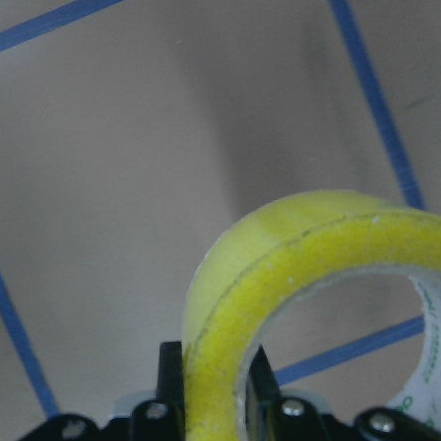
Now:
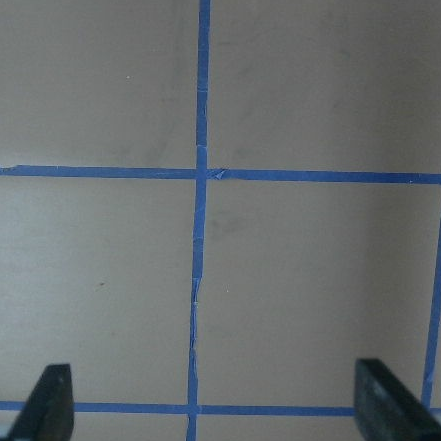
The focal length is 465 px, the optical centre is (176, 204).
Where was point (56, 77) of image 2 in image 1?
[181, 257]
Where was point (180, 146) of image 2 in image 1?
[406, 281]
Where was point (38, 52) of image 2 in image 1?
[141, 233]
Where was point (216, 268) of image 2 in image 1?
out of view
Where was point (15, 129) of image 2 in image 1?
[151, 356]
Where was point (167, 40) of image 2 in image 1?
[325, 135]
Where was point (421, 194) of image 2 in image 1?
out of view
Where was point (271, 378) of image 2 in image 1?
out of view
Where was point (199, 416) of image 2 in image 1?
out of view
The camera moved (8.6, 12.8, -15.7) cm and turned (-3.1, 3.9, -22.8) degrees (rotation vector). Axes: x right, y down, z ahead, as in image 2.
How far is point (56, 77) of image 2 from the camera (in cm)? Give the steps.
Match in image 1: (181, 257)
Lens distortion: small
Without the rotation = (181, 257) rotated by (3.1, -3.9, 22.8) degrees = (134, 224)
Disparity in y = 224 - 77 = 147 px
Pixels from centre = 224 - 204 = 20 px
Depth = (focal length * move down - pixels from centre * move ahead) / disparity = (465 * 12.8 - 20 * (-15.7)) / 147 = (5952 - (-314)) / 147 = 6266 / 147 = 42.6 cm
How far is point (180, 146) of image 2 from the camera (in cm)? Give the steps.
Match in image 1: (406, 281)
Lens distortion: small
Without the rotation = (406, 281) rotated by (3.1, -3.9, 22.8) degrees = (326, 328)
Disparity in y = 328 - 146 = 182 px
Pixels from centre = 328 - 204 = 124 px
Depth = (focal length * move down - pixels from centre * move ahead) / disparity = (465 * 12.8 - 124 * (-15.7)) / 182 = (5952 - (-1946.8)) / 182 = 7898.8 / 182 = 43.4 cm
